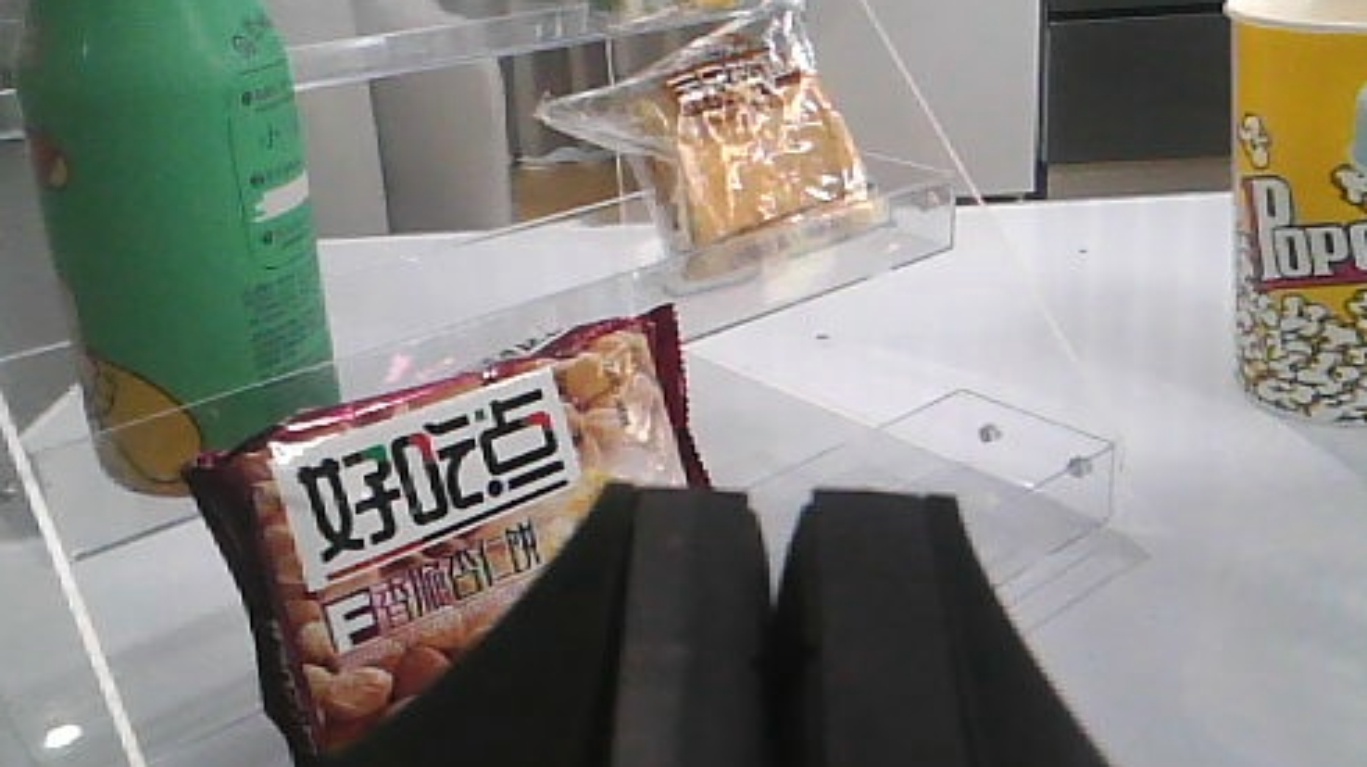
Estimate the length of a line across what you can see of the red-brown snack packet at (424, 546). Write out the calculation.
Real size ≈ 13.0 cm
Edges: (248, 608), (695, 453)
Apparent size = sqrt((695 - 248)^2 + (608 - 453)^2) = 473 px
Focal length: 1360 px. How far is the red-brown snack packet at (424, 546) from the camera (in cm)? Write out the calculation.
Distance = focal length * real size / apparent size = 1360 * 13.0 / 473 = 37.4 cm
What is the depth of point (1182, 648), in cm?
44.9
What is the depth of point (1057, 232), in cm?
87.7
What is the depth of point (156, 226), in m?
0.344
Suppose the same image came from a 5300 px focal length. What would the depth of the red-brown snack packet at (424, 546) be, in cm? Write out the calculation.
Distance = focal length * real size / apparent size = 5300 * 13.0 / 473 = 145.7 cm
